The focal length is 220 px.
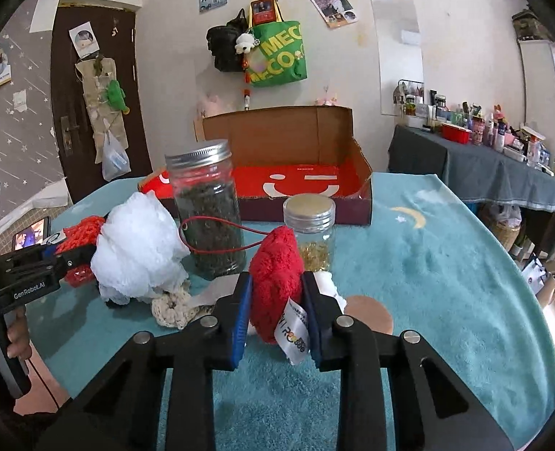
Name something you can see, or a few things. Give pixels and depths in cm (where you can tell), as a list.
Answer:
- cream crochet ring (172,307)
- cardboard box (298,164): 50.9 cm
- red plush (275,277): 10.3 cm
- white puff (139,253): 14.0 cm

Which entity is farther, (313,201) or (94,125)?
(94,125)

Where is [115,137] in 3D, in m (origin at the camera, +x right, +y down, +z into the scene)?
(-1.136, -0.613, 1.182)

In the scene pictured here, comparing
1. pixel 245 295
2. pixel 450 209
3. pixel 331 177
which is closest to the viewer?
pixel 245 295

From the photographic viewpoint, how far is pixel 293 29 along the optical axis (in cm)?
83.3

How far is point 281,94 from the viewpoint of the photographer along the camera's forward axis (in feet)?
3.92

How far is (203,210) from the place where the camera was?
177 millimetres

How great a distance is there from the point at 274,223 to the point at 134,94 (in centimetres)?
181.4

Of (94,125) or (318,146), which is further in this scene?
(94,125)

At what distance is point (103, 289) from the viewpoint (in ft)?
0.46

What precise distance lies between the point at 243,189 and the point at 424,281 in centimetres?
32.9

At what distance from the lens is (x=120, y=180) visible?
2.023 ft

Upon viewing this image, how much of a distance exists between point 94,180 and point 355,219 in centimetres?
155.0

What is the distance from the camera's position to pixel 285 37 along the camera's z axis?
85.4 centimetres

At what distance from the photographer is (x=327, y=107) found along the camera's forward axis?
42.8cm

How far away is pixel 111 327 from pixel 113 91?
63.28 inches

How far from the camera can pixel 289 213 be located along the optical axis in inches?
6.50

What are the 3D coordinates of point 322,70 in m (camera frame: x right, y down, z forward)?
(0.265, -0.903, 1.067)
